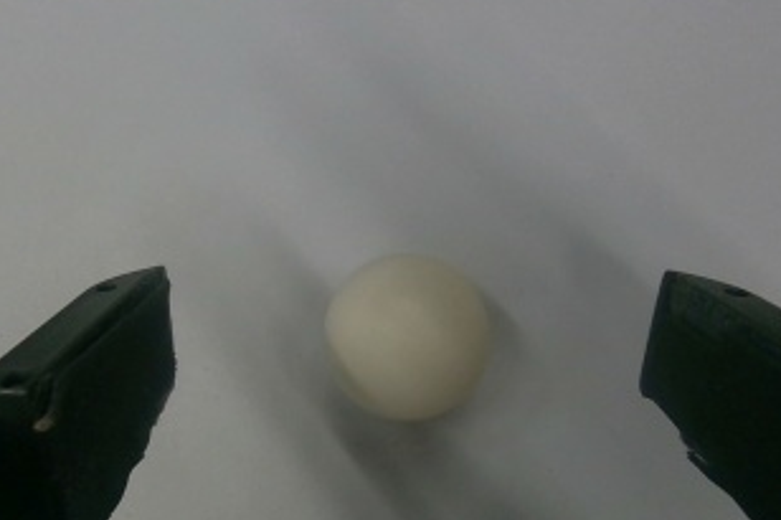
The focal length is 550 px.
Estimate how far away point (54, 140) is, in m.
0.185
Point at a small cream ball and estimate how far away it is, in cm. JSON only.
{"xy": [406, 336], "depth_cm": 12.3}
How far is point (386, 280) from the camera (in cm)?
12.7
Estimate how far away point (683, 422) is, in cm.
8.2
